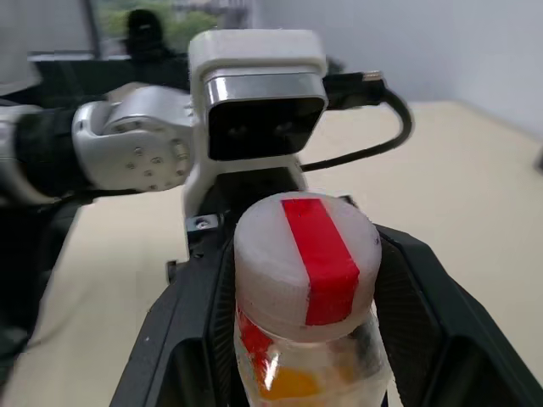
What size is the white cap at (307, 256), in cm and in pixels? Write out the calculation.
Physical size: about 4.1 cm
Opposite edges: (307, 192), (307, 341)
Apparent size = 341 - 192 = 149 px
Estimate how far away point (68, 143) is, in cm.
19.8
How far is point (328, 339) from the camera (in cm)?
8.5
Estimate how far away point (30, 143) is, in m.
0.200
